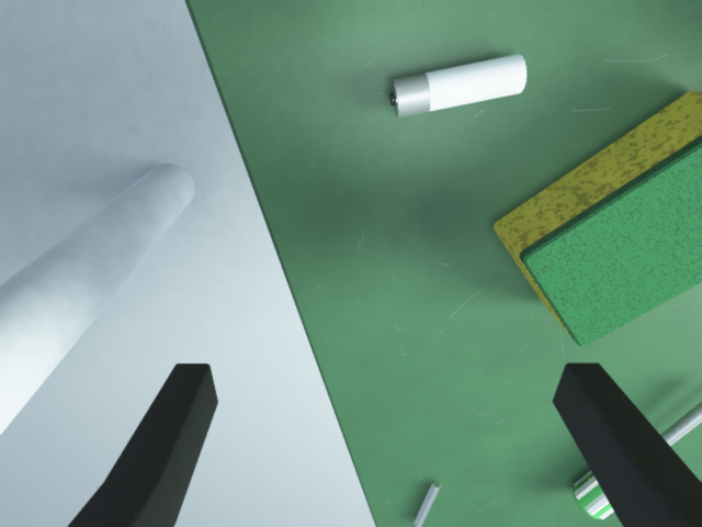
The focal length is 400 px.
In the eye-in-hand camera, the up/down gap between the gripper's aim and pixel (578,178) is two centimetres up.
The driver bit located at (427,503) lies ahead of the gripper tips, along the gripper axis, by ten centimetres.
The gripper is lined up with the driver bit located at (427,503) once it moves five centimetres right and twenty-three centimetres down.
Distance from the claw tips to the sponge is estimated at twelve centimetres.
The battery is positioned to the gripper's right.
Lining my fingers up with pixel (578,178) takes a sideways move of nine centimetres right.
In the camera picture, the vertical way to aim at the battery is up.
